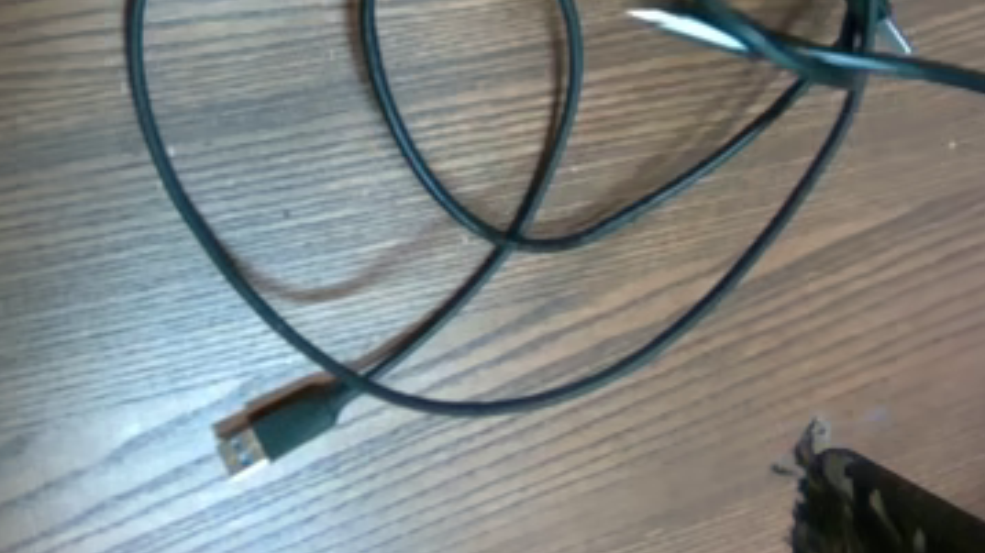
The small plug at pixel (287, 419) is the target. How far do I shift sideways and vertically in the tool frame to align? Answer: left by 1.0 inches; down by 5.0 inches
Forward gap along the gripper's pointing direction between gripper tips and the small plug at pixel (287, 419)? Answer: 6.0 inches
